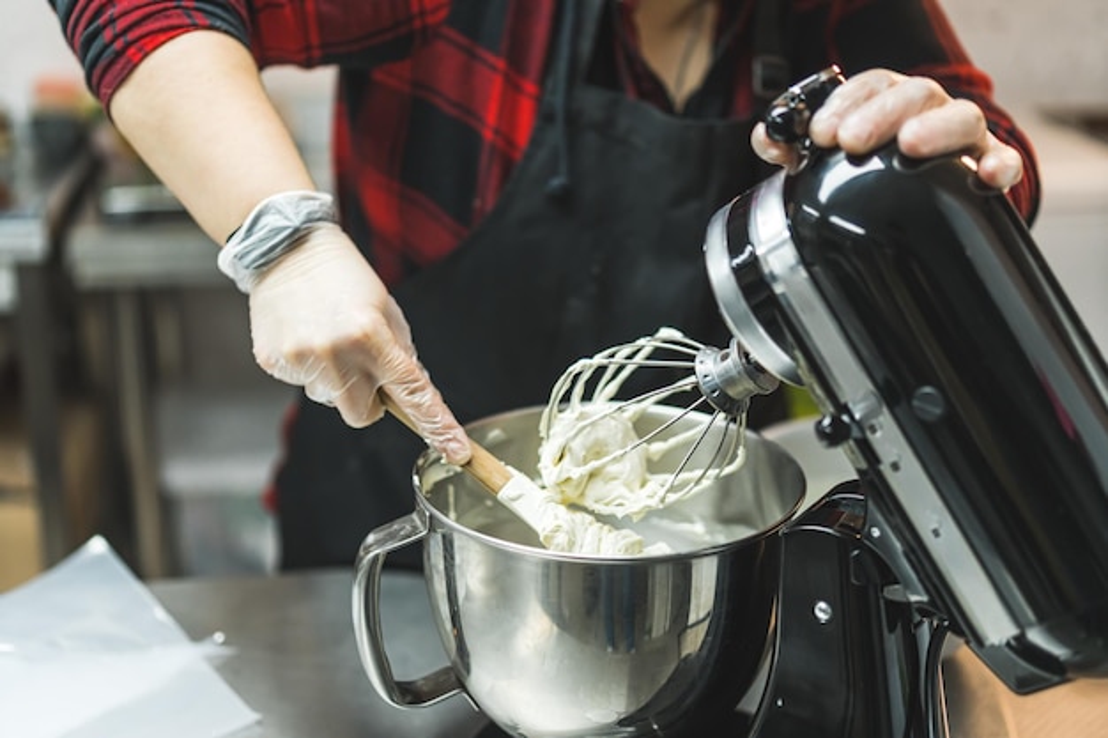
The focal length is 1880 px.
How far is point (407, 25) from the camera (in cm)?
134.8
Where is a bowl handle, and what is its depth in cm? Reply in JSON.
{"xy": [372, 618], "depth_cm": 107.7}
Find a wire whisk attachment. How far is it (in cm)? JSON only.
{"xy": [623, 436], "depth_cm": 115.2}
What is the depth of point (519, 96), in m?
1.396
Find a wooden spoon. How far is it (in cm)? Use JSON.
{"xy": [538, 503], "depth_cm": 109.3}
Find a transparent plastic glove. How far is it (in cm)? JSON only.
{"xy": [346, 338], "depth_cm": 108.1}
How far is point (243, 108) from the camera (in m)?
1.159
